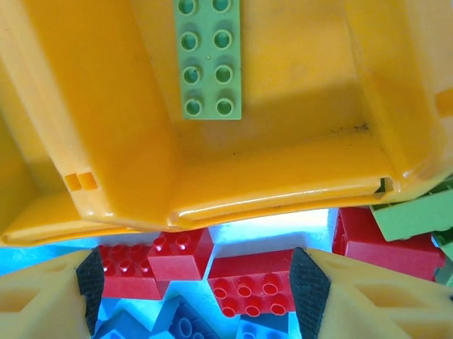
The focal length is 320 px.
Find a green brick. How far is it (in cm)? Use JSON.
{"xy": [206, 10], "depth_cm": 14.7}
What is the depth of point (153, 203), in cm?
14.1
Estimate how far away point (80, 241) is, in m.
0.248
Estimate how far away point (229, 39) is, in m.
0.145
